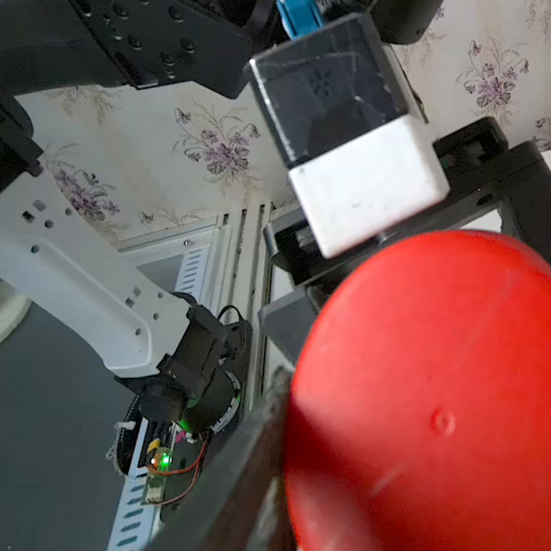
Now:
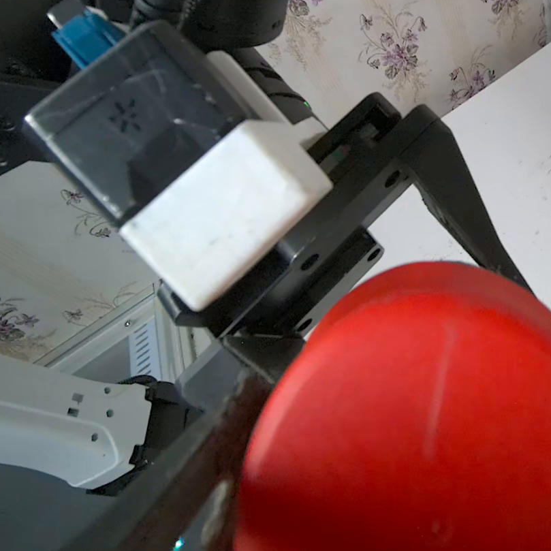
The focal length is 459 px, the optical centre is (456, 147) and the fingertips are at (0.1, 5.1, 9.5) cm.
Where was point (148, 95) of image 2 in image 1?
[342, 70]
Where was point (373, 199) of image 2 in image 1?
[462, 212]
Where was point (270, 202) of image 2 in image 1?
[408, 188]
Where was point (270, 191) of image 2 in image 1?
[411, 178]
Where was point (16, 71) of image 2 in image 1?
[212, 7]
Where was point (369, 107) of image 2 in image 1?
[482, 129]
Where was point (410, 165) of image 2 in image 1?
[505, 192]
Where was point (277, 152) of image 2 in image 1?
[423, 148]
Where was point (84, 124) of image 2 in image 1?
[289, 79]
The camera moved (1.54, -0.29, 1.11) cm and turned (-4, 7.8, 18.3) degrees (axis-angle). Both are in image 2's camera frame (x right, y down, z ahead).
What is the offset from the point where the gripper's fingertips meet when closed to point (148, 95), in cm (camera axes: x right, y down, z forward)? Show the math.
Same point in image 1: (342, 70)
Lens distortion: small
Corrected for the turn = (342, 70) rotated by (4, -7.8, -18.3) degrees = (247, 85)
Shift in x = 247 - 148 = 99 px
Pixels from centre = 247 - 456 = -209 px
Depth = (focal length * move right - pixels from centre * move ahead) / shift = (459 * 1.54 - (-209) * 1.11) / 99 = (706.86 - (-231.99)) / 99 = 938.85 / 99 = 9.5 cm
Right of the camera = (x - centre x) * depth / focal length = (148 - 456) * 9.5 / 459 = -6.4 cm
Down from the camera = (y - centre y) * depth / focal length = (95 - 147) * 9.5 / 459 = -1.1 cm
Offset = (right, down, depth) - fingertips = (-6.4, -1.1, 9.5) - (0.1, 5.1, 9.5) = (-6.5, -6.2, 0.0) cm
Between the fingers? no
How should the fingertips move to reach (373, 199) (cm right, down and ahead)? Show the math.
Same point in image 1: (462, 212)
Lens distortion: small
Corrected for the turn = (462, 212) rotated by (4, -7.8, -18.3) degrees = (416, 185)
Shift in x = 416 - 373 = 43 px
Pixels from centre = 416 - 456 = -40 px
Depth = (focal length * move right - pixels from centre * move ahead) / shift = (459 * 1.54 - (-40) * 1.11) / 43 = (706.86 - (-44.4)) / 43 = 751.26 / 43 = 17.5 cm
Right of the camera: about -3.2 cm
Down from the camera: about 1.8 cm
Offset = (right, down, depth) - fingertips = (-3.2, 1.8, 17.5) - (0.1, 5.1, 9.5) = (-3.3, -3.3, 8.0) cm
Between the fingers? no
